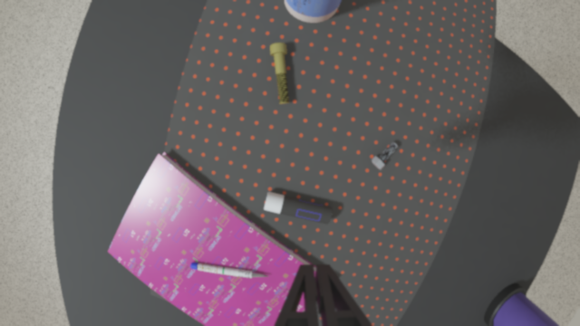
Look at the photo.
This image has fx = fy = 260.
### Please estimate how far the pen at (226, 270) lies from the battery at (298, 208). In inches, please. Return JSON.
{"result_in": 4.1}

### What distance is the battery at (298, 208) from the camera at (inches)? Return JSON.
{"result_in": 9.6}

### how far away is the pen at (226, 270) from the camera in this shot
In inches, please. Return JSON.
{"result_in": 9.9}

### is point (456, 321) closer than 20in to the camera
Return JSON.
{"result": true}

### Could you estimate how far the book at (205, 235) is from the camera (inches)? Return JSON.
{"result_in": 9.9}

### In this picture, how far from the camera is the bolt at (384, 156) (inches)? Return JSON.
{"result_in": 9.6}

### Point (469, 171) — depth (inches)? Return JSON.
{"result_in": 10.1}

